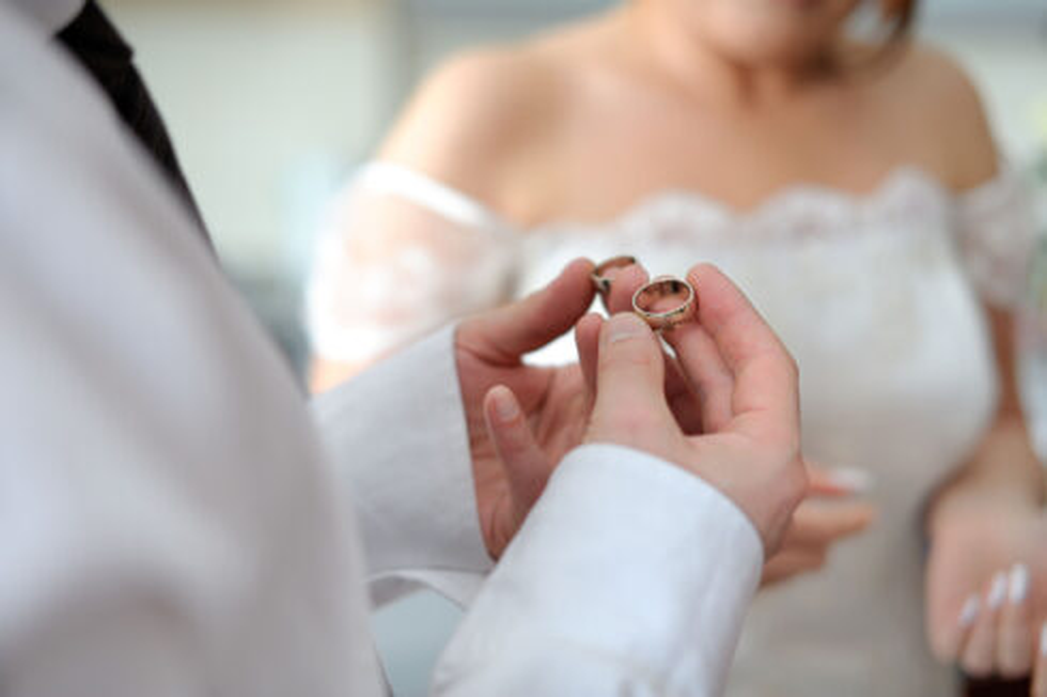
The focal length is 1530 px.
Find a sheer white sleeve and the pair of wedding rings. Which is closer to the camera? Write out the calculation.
Sheer white sleeve: pixel (402, 264), depth: about 90.0 cm
Pair of wedding rings: pixel (652, 296), depth: about 58.0 cm
Compare the depths: 58.0 < 90.0
Closer to the camera: pair of wedding rings
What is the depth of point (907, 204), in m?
0.985
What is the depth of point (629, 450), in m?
0.518
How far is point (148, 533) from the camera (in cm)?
43.1
